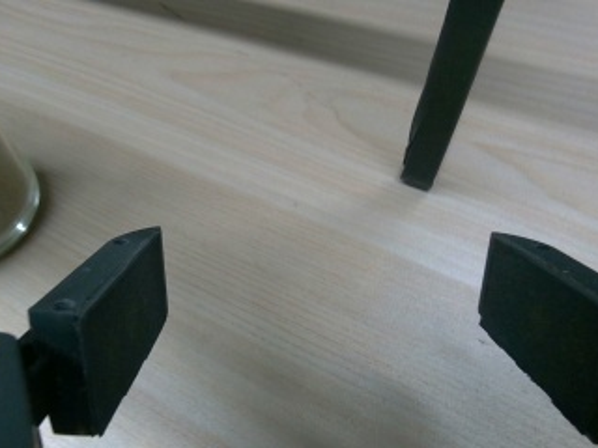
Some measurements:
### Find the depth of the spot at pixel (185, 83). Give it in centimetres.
26.2 cm

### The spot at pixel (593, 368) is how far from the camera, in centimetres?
7.1 cm

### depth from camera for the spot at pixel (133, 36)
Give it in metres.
0.294 m

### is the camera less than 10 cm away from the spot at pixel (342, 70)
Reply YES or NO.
NO

